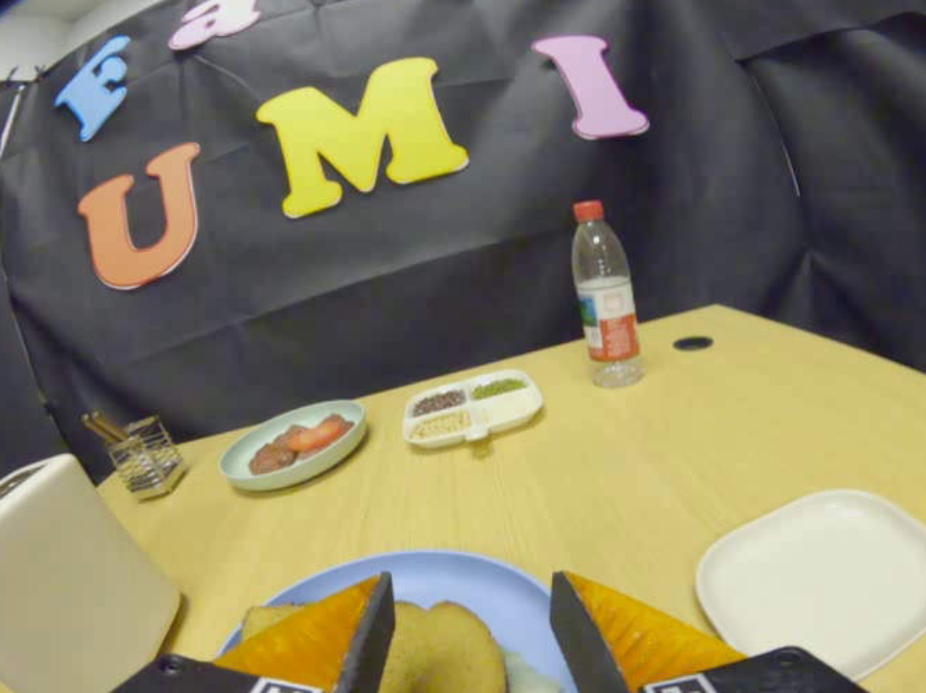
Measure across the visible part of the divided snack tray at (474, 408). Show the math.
Actual size ≈ 17.5 cm
Opposite edges: (402, 429), (541, 392)
Size in pixels = √((541 - 402)² + (429 - 392)²) = 144 px
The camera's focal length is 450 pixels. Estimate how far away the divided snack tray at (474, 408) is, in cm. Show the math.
Distance = focal length · actual size / size in pixels = 450 · 17.5 / 144 = 54.7 cm
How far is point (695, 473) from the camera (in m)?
0.321
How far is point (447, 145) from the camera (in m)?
0.730
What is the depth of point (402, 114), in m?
0.697
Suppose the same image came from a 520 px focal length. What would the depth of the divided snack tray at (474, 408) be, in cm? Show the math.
Distance = focal length · actual size / size in pixels = 520 · 17.5 / 144 = 63.2 cm
